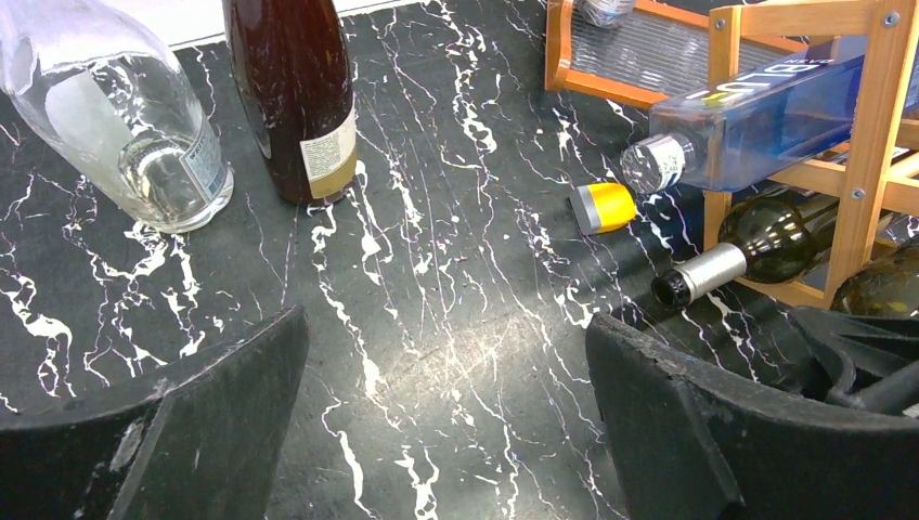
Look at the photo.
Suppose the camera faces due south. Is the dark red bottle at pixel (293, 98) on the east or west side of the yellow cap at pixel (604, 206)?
east

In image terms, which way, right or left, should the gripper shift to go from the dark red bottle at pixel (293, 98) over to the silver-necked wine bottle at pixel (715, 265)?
right

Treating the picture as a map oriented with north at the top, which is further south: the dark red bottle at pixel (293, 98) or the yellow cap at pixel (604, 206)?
the yellow cap

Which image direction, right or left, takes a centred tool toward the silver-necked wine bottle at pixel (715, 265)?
right

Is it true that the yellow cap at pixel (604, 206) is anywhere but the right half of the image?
no

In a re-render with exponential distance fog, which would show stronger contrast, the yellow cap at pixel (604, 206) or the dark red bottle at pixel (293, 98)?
the dark red bottle

